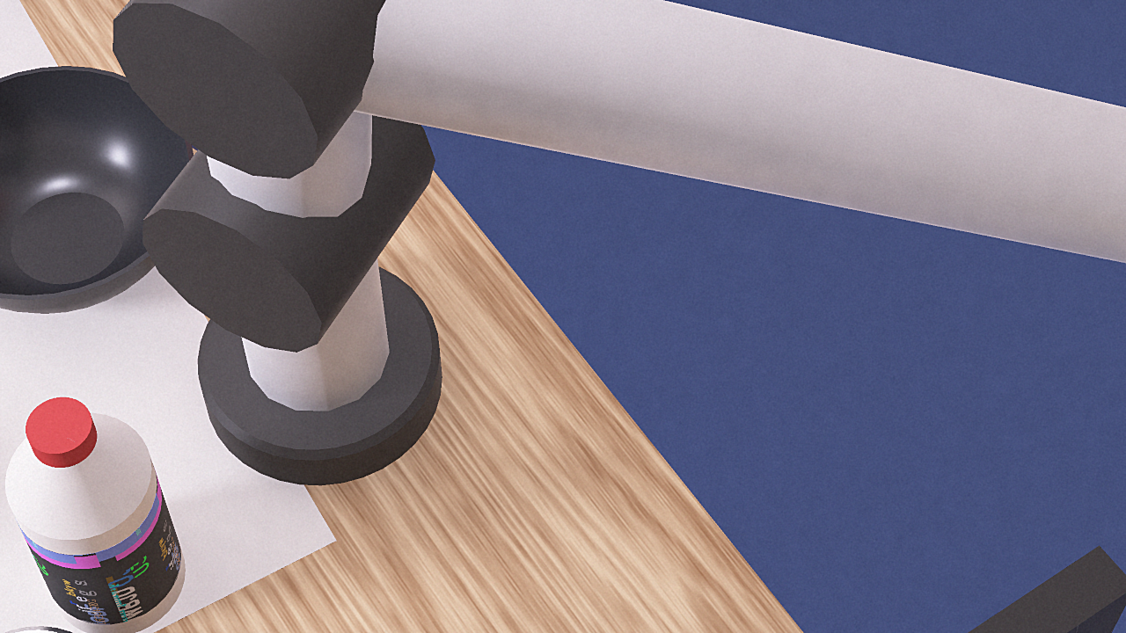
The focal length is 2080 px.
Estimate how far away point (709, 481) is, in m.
2.133
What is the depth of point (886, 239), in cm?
230.1
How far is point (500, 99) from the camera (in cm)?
88.1
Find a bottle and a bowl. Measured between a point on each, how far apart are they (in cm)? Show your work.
Bottle: at (95, 519), depth: about 96.6 cm
Bowl: at (77, 186), depth: about 120.8 cm
Gap across the image: about 18.1 cm
Depth gap = 120.8 - 96.6 = 24.2 cm
Straight-line distance = sqrt(gap across the image^2 + depth gap^2) = sqrt(18.1^2 + 24.2^2) = 30.2 cm
